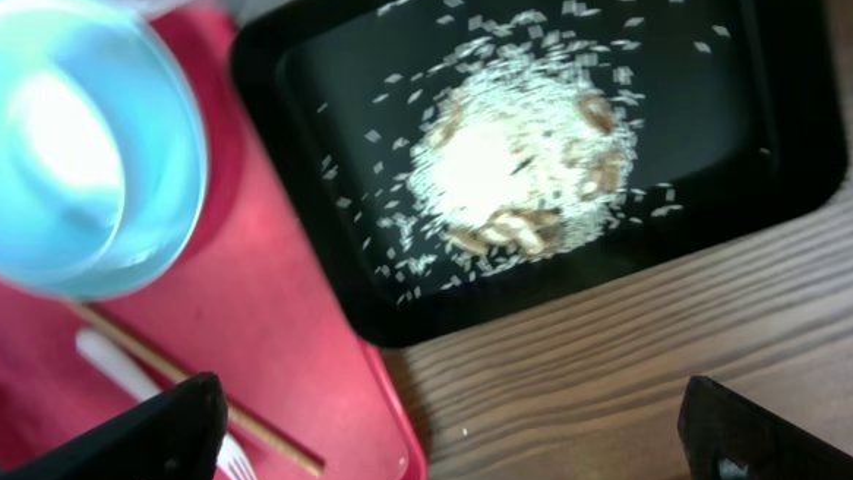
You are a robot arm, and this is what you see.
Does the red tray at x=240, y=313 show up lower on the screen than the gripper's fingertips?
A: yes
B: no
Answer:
B
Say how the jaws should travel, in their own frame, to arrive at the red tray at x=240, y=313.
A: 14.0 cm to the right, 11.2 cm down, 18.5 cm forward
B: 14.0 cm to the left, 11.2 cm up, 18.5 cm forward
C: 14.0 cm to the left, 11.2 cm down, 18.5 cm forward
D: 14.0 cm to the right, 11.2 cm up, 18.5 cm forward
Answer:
C
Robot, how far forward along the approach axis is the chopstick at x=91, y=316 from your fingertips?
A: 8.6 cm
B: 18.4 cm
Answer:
B
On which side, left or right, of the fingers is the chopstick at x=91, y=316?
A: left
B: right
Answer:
A
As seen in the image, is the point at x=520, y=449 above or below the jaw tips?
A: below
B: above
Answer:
A
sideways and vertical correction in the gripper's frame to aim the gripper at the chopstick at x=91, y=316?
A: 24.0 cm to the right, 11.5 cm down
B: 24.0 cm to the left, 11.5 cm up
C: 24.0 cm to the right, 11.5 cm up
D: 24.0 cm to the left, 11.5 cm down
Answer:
D
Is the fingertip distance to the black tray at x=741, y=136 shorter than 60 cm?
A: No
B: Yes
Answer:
B
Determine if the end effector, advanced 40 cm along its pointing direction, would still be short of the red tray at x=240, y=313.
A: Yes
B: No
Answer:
B
